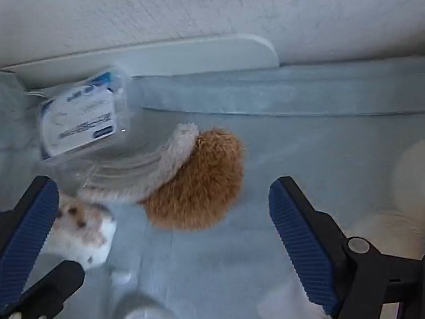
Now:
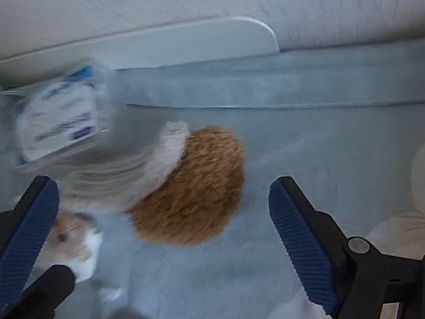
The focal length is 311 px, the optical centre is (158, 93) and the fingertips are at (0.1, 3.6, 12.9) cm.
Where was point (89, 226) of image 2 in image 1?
[105, 215]
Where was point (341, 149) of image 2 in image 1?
[331, 153]
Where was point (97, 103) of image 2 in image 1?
[115, 105]
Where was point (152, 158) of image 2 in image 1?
[166, 154]
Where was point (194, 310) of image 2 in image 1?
[196, 292]
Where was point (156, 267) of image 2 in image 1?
[165, 252]
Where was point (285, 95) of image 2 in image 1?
[282, 104]
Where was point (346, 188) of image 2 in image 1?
[334, 187]
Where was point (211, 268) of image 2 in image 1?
[214, 254]
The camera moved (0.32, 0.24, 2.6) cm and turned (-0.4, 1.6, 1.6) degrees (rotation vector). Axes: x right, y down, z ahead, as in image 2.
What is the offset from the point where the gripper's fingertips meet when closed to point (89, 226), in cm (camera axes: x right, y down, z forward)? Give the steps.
Match in image 1: (105, 215)
Lens distortion: too large to triangulate
Depth by eye: about 20.1 cm
Right of the camera: about -4.9 cm
Down from the camera: about 9.4 cm
From the fingertips = (right, down, depth) - fingertips = (-4.9, 9.4, 20.1) - (0.1, 3.6, 12.9) = (-5.0, 5.8, 7.2) cm
Would closing now pinch that exact spot? no
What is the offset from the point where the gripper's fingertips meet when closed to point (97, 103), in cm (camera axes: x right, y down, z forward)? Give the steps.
Match in image 1: (115, 105)
Lens distortion: small
Corrected for the turn = (115, 105) rotated by (0.4, -1.6, -1.6) degrees = (106, 104)
Parallax in x = 106 - 97 = 9 px, too small to triangulate
Depth by eye: about 22.9 cm
Right of the camera = (x - centre x) * depth / focal length = (97 - 158) * 22.9 / 311 = -4.5 cm
Down from the camera = (y - centre y) * depth / focal length = (103 - 93) * 22.9 / 311 = 0.7 cm
From the fingertips = (right, down, depth) - fingertips = (-4.5, 0.7, 22.9) - (0.1, 3.6, 12.9) = (-4.6, -2.9, 10.0) cm
Would closing now pinch that exact spot? no
